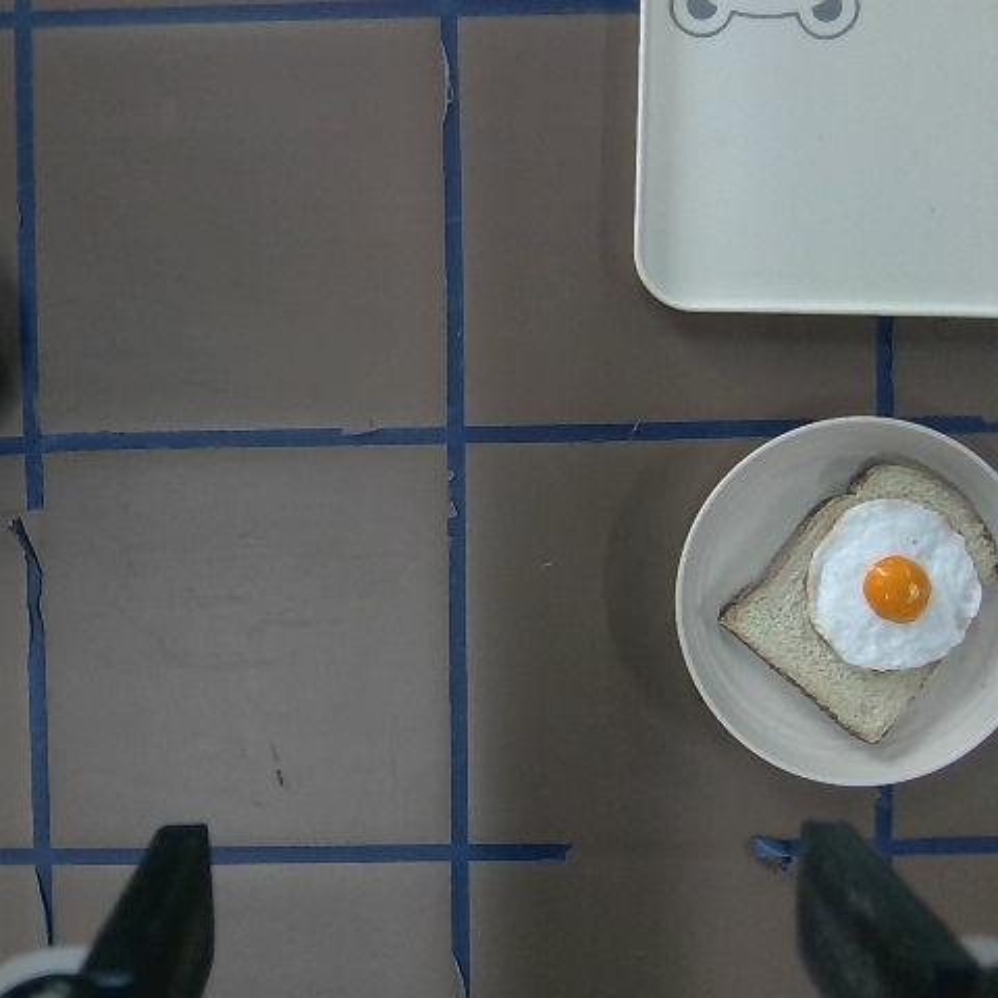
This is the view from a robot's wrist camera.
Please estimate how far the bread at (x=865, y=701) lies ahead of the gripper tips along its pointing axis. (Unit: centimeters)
35.3 cm
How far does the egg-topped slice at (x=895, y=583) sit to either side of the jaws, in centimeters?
23.4 cm to the right
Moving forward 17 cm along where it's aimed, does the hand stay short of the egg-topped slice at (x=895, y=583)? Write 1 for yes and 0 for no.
1
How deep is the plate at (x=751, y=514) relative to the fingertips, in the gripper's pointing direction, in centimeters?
37.5 cm
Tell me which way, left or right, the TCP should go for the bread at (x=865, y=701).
Right
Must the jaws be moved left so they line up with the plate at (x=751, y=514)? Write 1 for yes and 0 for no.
0
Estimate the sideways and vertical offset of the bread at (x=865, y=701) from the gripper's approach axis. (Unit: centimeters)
22.4 cm to the right and 9.0 cm down
